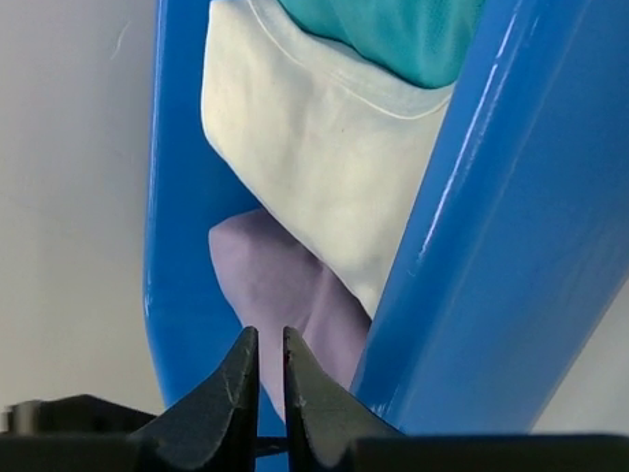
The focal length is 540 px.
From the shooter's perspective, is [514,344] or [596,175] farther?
[514,344]

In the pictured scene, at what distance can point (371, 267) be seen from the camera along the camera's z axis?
224 millimetres

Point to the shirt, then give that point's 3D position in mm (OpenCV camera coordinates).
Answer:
(279, 282), at (-22, 29, 332)

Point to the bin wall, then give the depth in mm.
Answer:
[525,207], 125 mm

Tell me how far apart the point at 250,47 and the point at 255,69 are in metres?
0.013

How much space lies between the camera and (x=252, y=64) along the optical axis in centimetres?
30.3

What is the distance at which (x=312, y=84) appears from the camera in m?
0.259

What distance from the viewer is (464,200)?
114 millimetres

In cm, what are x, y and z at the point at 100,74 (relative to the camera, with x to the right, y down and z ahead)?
(-15.6, -11.8, 38.4)

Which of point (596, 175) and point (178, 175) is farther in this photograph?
point (178, 175)

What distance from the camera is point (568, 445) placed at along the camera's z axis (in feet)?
0.112

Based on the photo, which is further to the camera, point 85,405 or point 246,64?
point 246,64

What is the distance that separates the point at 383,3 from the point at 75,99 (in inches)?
10.75

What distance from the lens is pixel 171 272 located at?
0.405 m

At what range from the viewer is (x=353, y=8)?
22.4cm

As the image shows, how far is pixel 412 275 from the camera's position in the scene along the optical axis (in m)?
0.127

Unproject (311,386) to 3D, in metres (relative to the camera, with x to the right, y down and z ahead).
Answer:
(-0.001, 0.028, 0.099)

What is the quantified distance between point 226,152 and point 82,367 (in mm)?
333

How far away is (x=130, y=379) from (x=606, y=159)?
546 millimetres
